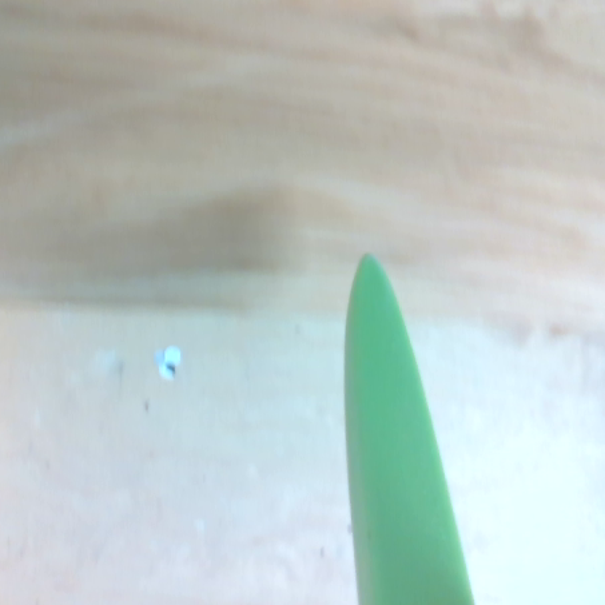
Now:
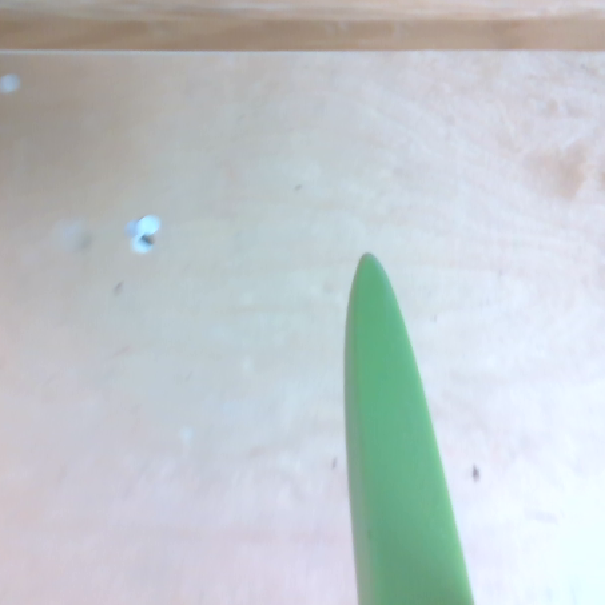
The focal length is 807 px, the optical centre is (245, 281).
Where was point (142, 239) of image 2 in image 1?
[167, 366]
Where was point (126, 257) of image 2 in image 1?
[153, 380]
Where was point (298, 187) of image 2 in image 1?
[298, 326]
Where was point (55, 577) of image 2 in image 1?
out of view
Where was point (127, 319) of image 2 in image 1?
[154, 430]
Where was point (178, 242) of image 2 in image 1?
[198, 367]
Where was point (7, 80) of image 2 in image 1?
hidden
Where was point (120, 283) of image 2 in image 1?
[149, 400]
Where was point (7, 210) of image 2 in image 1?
[58, 337]
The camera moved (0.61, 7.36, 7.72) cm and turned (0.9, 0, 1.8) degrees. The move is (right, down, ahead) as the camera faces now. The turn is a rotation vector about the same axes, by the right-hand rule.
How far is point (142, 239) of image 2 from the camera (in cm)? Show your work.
Same point in image 1: (167, 366)
Lens distortion: small
With the camera's turn undone = (167, 366) rotated by (-0.9, 0, -1.8) degrees = (170, 381)
Disparity in y = 381 - 239 = 142 px
Pixels from centre = 381 - 281 = 100 px
Depth = (focal length * move down - pixels from centre * move ahead) / disparity = (807 * 7.36 - 100 * 7.72) / 142 = (5939.52 - 772) / 142 = 5167.52 / 142 = 36.4 cm
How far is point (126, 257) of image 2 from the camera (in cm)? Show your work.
Same point in image 1: (153, 380)
Lens distortion: small
With the camera's turn undone = (153, 380) rotated by (-0.9, 0, -1.8) degrees = (156, 396)
Disparity in y = 396 - 257 = 139 px
Pixels from centre = 396 - 281 = 115 px
Depth = (focal length * move down - pixels from centre * move ahead) / disparity = (807 * 7.36 - 115 * 7.72) / 139 = (5939.52 - 887.8) / 139 = 5051.72 / 139 = 36.3 cm
